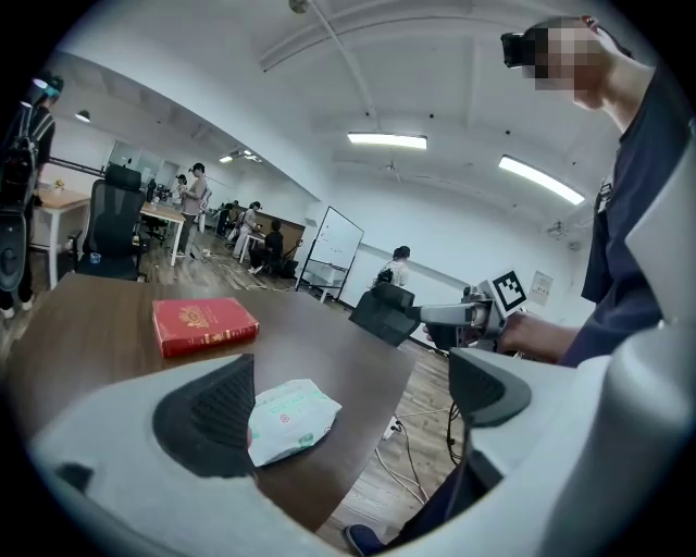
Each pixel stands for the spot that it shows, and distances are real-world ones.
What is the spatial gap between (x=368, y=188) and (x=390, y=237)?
4.366 feet

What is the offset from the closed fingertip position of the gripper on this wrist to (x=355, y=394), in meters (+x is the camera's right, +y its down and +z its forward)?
(-0.003, 0.278, 0.291)

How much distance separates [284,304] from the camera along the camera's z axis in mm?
793

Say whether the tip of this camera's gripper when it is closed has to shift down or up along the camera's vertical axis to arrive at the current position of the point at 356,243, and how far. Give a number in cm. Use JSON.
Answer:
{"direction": "up", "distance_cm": 74.9}

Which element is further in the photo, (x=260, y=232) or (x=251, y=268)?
(x=260, y=232)

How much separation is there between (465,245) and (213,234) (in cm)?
722.9

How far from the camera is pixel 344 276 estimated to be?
11.857 ft

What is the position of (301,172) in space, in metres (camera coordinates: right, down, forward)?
(-1.060, -2.133, 2.988)

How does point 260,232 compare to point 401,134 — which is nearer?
point 401,134

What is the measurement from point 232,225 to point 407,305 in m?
5.568

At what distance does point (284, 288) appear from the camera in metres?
3.230

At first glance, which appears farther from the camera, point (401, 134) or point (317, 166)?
point (317, 166)

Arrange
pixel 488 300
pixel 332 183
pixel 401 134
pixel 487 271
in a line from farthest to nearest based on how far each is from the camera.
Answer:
1. pixel 332 183
2. pixel 487 271
3. pixel 401 134
4. pixel 488 300

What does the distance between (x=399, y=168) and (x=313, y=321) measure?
3430 millimetres

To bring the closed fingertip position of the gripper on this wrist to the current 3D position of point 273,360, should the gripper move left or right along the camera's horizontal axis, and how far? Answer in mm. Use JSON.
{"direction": "left", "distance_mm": 231}

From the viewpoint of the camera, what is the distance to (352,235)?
10.672 feet

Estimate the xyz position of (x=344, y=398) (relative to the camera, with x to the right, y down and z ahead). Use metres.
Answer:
(-0.024, 0.322, 0.372)

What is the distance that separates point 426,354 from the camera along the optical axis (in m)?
2.779

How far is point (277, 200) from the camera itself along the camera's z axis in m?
4.479

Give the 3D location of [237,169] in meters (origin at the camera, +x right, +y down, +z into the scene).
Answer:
(-4.268, -3.945, 4.711)

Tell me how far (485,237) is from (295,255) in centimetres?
424.9

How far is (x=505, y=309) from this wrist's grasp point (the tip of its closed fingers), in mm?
231

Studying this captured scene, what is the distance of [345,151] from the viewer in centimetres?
329.6

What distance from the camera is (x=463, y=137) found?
167.8 cm

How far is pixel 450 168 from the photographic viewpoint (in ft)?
8.077

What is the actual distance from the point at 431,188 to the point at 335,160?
2.312 m

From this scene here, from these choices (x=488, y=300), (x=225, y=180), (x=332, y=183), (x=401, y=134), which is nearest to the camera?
(x=488, y=300)
